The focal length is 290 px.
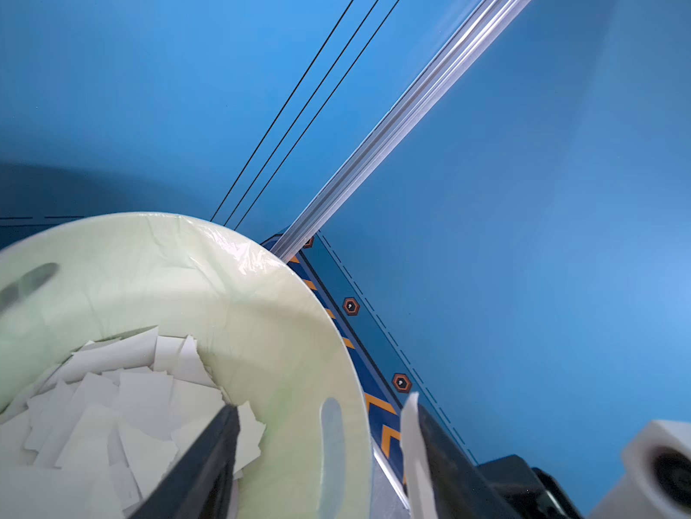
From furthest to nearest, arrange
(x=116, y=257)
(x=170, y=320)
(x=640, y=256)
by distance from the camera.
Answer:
(x=640, y=256)
(x=170, y=320)
(x=116, y=257)

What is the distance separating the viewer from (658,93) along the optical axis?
442mm

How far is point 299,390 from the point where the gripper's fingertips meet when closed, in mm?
228

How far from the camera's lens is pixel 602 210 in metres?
0.48

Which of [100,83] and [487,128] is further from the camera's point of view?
[487,128]

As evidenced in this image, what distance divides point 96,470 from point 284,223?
0.53 metres

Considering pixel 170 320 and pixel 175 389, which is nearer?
pixel 170 320

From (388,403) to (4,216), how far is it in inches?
28.03

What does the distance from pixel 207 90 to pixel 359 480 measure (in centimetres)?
36.7

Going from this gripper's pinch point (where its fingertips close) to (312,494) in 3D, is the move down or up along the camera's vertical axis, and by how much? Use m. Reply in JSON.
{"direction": "down", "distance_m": 0.135}

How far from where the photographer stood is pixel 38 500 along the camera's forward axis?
21.6 cm

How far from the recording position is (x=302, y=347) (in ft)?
1.00

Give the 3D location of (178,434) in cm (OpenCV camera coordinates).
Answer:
(-18.8, 18.2, 31.3)

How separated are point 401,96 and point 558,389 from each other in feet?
1.89

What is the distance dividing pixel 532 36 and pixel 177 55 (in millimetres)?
547

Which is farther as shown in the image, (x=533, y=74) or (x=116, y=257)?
(x=533, y=74)

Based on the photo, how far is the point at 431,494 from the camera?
0.267 ft

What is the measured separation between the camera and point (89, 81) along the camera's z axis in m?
0.22

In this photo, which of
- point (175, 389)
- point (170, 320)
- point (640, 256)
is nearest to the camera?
point (170, 320)

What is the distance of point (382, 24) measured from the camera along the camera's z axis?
38.9 centimetres

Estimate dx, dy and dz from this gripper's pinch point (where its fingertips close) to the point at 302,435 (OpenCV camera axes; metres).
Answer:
(-0.037, 0.113, 0.191)

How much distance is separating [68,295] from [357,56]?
1.382 ft

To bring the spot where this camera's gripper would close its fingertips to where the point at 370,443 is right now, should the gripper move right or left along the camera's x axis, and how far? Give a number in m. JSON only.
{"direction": "right", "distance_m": 0.026}

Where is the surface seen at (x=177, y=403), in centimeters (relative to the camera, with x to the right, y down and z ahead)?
(-19.8, 15.8, 32.8)

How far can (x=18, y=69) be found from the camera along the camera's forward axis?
7.42 inches

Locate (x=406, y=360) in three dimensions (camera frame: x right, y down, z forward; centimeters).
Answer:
(13.3, 21.1, 66.4)

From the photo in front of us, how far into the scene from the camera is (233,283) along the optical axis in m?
0.29
